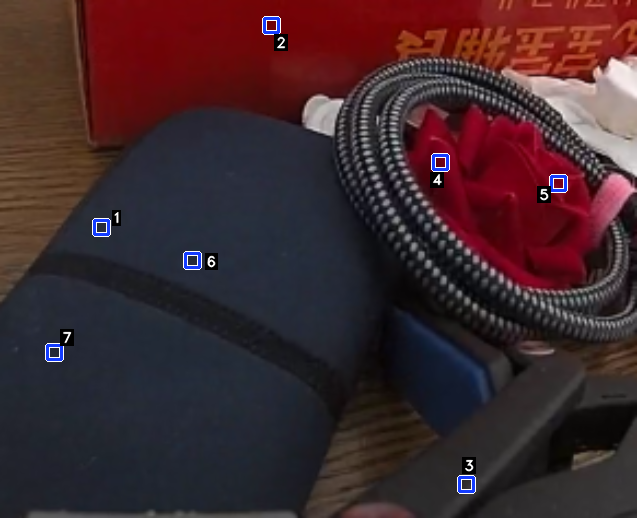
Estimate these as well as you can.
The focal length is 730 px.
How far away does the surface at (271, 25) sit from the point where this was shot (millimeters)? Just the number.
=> 182
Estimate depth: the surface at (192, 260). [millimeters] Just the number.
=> 137
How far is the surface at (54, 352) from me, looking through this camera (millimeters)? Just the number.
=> 119
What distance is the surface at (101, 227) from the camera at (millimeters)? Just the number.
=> 142
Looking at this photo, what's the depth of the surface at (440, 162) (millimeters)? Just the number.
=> 163
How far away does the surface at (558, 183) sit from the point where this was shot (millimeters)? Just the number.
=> 173
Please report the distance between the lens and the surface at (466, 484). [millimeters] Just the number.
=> 75
